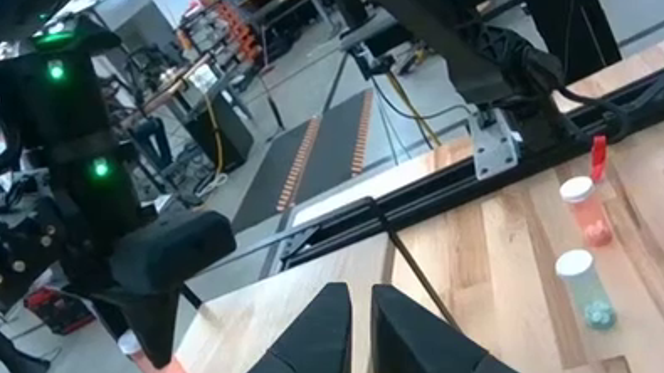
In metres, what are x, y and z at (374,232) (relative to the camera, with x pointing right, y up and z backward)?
(0.054, -0.061, -0.713)

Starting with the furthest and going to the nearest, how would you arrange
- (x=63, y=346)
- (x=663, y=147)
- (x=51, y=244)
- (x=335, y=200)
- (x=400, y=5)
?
(x=63, y=346)
(x=335, y=200)
(x=663, y=147)
(x=400, y=5)
(x=51, y=244)

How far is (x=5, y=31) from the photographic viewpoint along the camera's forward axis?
28.4 cm

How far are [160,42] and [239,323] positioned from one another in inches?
191.28

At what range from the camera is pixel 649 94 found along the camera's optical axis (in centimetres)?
58.1

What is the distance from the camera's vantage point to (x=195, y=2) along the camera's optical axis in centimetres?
500.5

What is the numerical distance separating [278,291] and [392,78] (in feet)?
3.13

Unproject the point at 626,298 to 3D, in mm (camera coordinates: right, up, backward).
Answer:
(230, -88, -429)

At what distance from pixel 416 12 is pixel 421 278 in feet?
0.80

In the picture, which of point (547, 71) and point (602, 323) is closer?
point (602, 323)

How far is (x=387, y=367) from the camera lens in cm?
8.6

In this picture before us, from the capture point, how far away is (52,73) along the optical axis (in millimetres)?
298

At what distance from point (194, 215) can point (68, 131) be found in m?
0.09

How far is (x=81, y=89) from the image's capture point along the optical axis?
30.8cm

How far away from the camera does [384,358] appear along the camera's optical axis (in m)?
0.09

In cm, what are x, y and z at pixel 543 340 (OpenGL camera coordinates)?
(17.0, -12.4, -43.9)

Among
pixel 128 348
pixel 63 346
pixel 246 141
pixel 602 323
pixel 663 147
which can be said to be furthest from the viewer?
pixel 246 141

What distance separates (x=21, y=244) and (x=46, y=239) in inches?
0.58

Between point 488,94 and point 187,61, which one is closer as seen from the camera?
point 488,94

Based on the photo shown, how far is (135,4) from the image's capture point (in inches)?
185.22

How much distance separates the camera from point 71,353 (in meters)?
3.52

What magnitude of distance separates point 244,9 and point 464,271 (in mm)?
5005

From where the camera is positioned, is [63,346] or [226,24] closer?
[63,346]
